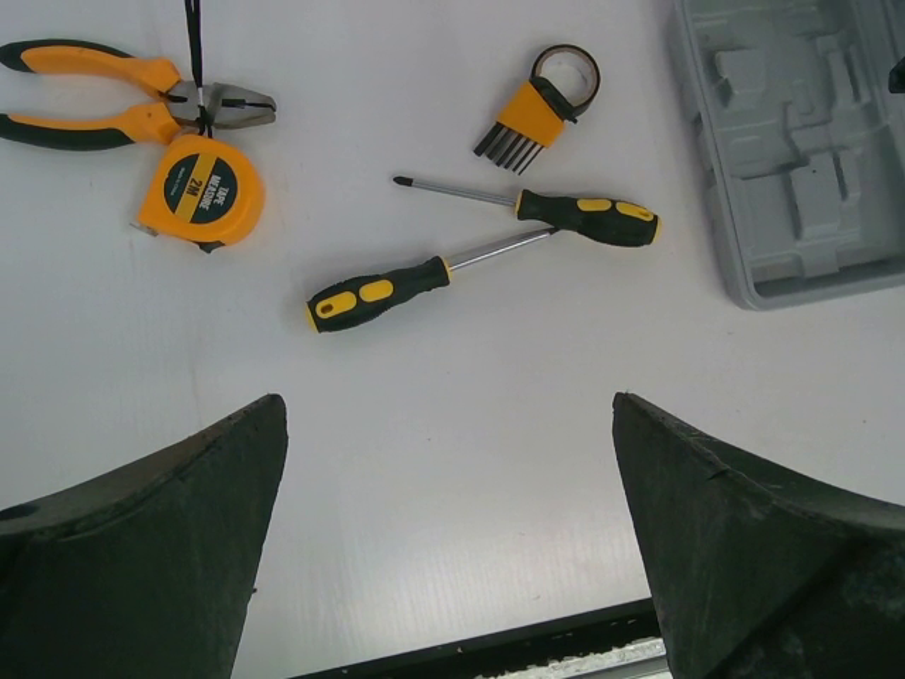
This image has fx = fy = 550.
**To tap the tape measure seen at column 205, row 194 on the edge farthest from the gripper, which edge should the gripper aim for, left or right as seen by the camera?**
left

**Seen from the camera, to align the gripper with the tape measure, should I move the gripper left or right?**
left

